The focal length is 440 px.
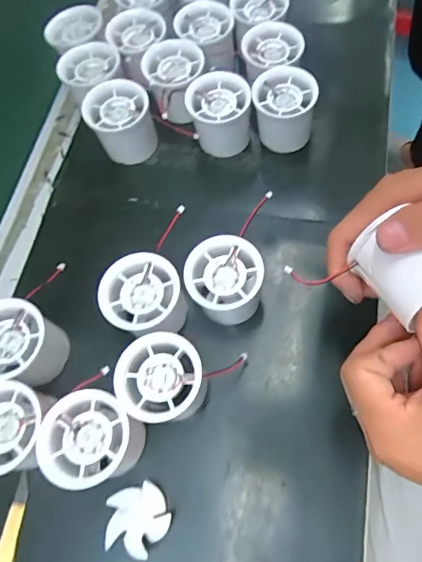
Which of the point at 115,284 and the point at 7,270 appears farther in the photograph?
the point at 7,270

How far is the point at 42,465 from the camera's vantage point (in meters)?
0.291

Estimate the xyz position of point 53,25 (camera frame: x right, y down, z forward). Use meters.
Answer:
(-0.149, -0.246, 0.435)

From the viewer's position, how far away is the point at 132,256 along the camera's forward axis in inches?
13.06

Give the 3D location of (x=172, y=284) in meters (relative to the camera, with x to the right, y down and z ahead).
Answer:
(-0.026, 0.002, 0.328)

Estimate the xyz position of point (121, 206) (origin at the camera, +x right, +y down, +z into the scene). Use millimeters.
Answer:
(-79, -68, 409)

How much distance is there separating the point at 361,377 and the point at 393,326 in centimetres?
4.4

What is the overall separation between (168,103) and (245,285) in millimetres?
202

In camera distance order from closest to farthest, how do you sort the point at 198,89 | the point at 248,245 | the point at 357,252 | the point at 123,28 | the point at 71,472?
the point at 357,252
the point at 71,472
the point at 248,245
the point at 198,89
the point at 123,28

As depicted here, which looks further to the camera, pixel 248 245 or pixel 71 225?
pixel 71 225

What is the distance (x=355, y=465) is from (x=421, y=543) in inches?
6.48

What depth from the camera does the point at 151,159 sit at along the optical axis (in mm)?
426

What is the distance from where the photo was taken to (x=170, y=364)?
310mm

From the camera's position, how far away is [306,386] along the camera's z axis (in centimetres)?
34.4

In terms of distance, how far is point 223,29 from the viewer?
415 mm

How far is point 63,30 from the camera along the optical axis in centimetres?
43.8

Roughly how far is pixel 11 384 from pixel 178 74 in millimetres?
290

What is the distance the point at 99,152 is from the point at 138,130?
6.1 centimetres

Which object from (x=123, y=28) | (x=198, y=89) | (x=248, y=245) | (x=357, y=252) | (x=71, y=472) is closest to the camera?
(x=357, y=252)

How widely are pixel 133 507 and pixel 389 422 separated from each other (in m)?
0.188

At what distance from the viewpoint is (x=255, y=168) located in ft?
1.324

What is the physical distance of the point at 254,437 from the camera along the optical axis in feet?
1.106
